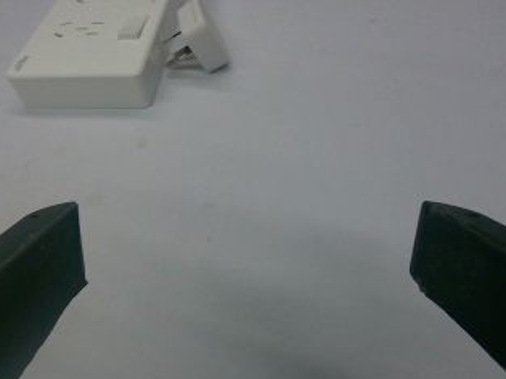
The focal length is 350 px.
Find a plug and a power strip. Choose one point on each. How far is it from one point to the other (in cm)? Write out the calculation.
Plug: pixel (204, 50), depth ~ 21.0 cm
Power strip: pixel (92, 60), depth ~ 20.9 cm
Offset in the image plane ~ 6.8 cm
Depth offset = 21.0 - 20.9 = 0.1 cm
Total distance = sqrt(offset in the image plane**2 + depth offset**2) = sqrt(6.8**2 + 0.1**2) = 6.8 cm
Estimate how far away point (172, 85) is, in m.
0.23
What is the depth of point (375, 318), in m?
0.13
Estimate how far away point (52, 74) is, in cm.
20.3
